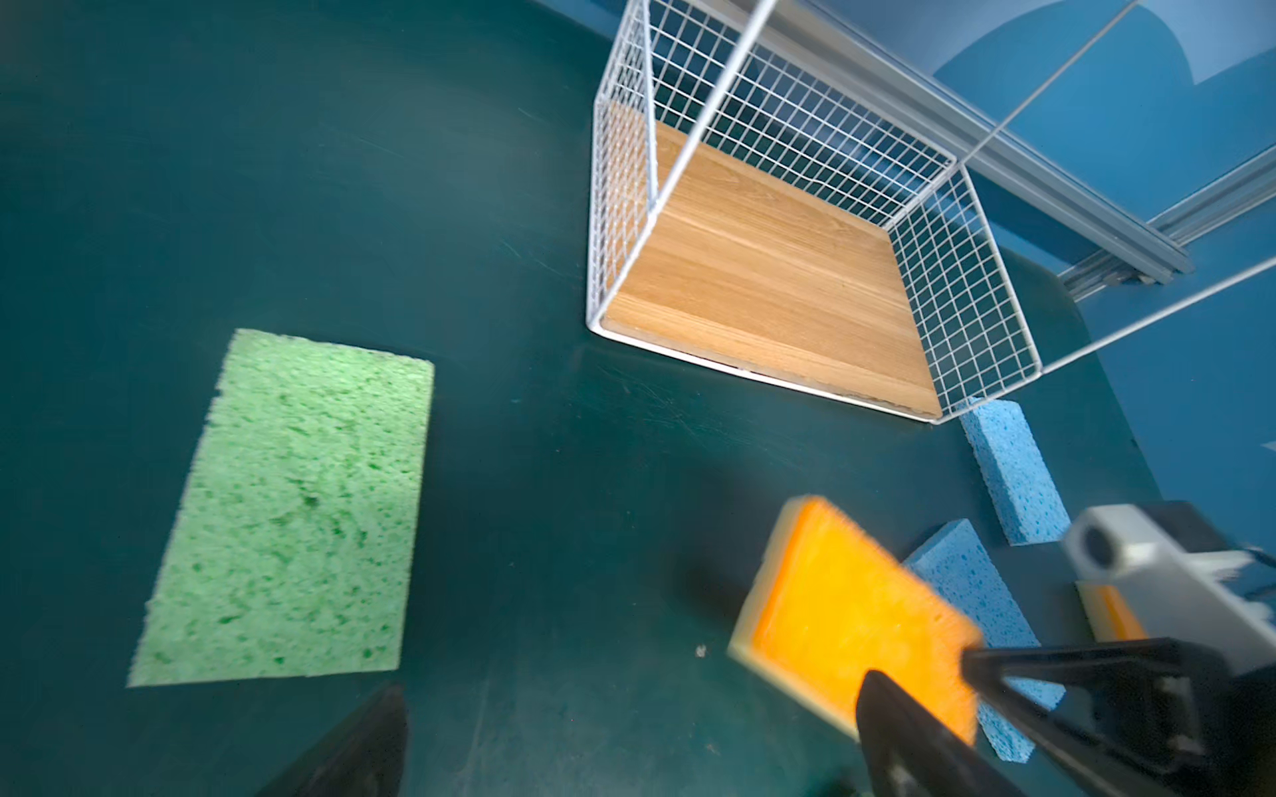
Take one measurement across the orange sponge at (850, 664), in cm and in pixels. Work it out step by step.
Actual size ≈ 7.3 cm
Edges: (817, 713), (912, 575)
Apparent size = sqrt((912 - 817)^2 + (713 - 575)^2) = 168 px
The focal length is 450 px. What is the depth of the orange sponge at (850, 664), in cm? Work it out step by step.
Distance from the camera = focal length * actual size / apparent size = 450 * 7.3 / 168 = 19.6 cm
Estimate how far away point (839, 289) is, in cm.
35.1
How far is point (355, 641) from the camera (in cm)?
15.0
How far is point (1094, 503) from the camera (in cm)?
43.3
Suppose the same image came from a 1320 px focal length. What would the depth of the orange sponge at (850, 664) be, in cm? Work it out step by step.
Distance from the camera = focal length * actual size / apparent size = 1320 * 7.3 / 168 = 57.4 cm
